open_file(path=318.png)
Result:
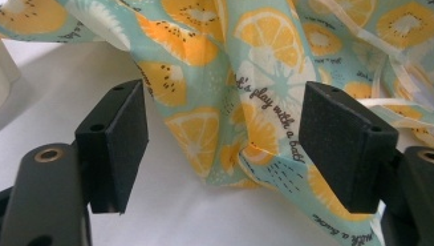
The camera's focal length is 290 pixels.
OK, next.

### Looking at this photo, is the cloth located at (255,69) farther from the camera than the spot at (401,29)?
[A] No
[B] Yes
A

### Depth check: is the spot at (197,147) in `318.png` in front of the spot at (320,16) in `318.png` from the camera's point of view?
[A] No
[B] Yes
B

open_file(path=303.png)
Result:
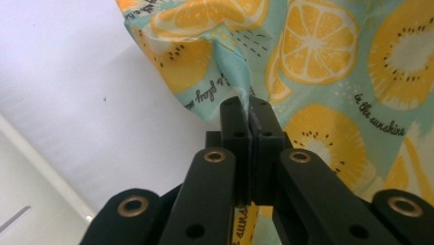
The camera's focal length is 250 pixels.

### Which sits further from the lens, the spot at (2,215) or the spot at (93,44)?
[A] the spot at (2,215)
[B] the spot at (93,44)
B

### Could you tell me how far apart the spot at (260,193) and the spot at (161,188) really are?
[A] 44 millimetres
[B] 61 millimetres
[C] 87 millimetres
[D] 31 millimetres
C

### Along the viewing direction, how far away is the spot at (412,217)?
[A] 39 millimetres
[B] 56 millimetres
B

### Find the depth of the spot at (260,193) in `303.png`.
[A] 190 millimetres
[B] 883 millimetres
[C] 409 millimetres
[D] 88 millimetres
D

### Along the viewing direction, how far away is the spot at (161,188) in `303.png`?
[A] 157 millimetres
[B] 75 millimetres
A

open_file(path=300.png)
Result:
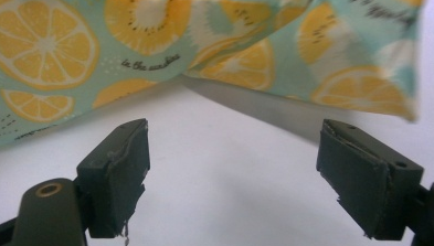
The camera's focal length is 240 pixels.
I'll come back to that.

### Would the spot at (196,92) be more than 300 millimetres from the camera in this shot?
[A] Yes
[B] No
B

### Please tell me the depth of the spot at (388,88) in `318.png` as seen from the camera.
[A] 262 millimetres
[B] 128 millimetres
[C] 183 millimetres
A

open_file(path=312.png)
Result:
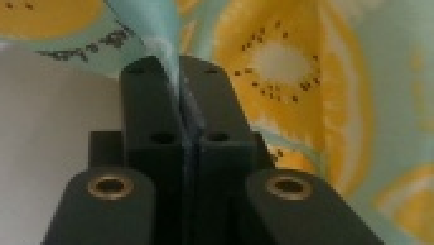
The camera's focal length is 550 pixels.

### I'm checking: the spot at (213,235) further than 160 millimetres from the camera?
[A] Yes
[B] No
B

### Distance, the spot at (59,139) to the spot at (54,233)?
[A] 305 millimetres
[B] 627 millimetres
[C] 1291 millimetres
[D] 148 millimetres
D

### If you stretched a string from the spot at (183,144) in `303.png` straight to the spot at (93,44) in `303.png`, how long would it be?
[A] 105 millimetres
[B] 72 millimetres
A

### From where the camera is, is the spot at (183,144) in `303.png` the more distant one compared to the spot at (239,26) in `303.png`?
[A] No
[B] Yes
B

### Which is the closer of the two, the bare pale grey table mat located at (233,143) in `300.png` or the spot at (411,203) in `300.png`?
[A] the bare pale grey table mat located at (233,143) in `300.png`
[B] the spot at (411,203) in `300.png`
B

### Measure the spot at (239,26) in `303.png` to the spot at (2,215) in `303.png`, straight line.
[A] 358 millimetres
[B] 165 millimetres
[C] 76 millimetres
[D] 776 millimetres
B

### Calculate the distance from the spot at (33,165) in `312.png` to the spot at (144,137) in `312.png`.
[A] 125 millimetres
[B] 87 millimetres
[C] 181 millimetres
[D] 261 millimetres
A

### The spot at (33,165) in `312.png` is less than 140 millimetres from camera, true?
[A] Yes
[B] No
B

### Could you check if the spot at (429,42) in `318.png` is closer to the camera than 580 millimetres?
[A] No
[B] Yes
B

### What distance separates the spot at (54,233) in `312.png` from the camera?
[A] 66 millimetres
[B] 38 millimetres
A

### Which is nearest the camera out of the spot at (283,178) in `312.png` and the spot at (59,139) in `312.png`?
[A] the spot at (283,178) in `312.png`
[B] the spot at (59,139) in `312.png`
A

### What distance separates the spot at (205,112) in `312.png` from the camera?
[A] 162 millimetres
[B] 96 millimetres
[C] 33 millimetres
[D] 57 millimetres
B

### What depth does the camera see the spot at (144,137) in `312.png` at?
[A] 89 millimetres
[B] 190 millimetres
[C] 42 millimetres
A

